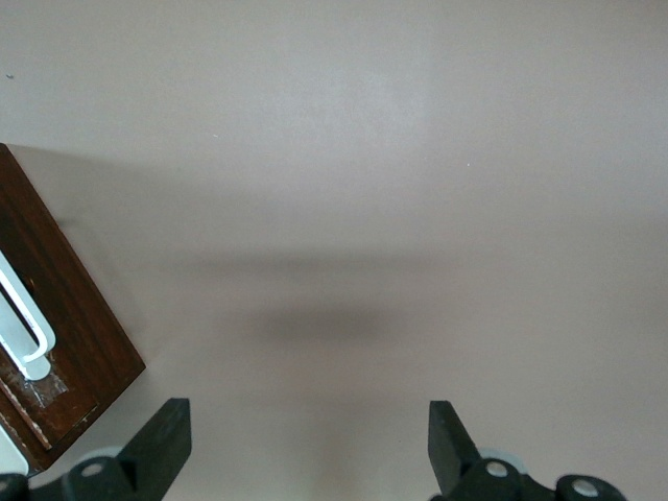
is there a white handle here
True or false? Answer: true
